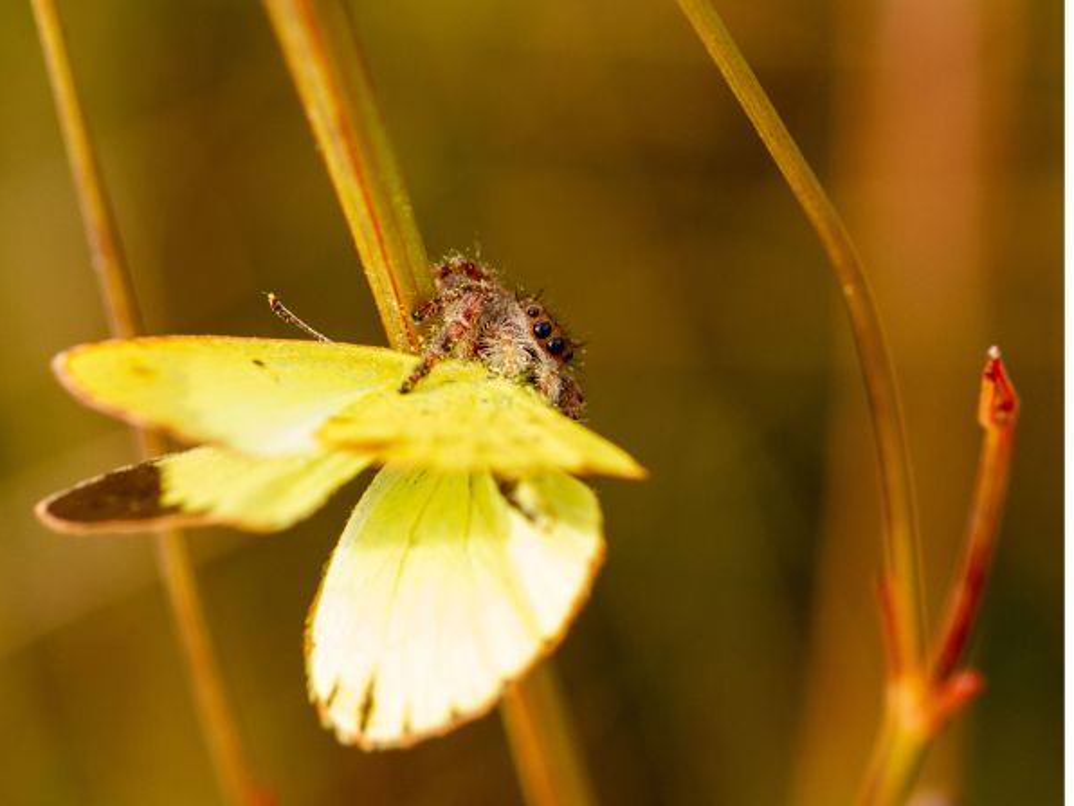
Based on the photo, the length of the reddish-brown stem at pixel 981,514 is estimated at 1.4 cm.
